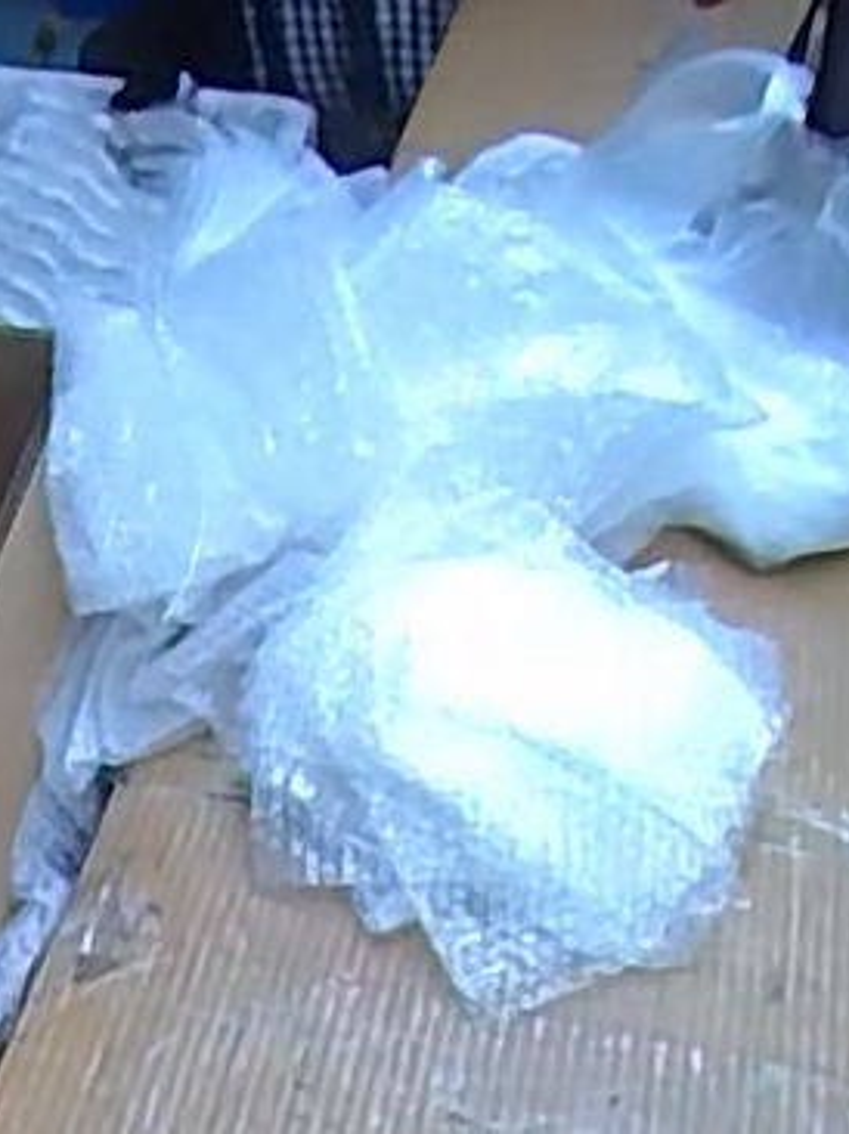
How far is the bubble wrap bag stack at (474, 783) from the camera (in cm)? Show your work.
Edge pixels: (275, 622), (731, 896)
Real size ≈ 20.4 cm
Apparent size = √((731 - 275)² + (896 - 622)²) = 532 px
Focal length ≈ 1840 px
Distance from the camera = focal length · real size / apparent size = 1840 · 20.4 / 532 = 70.6 cm
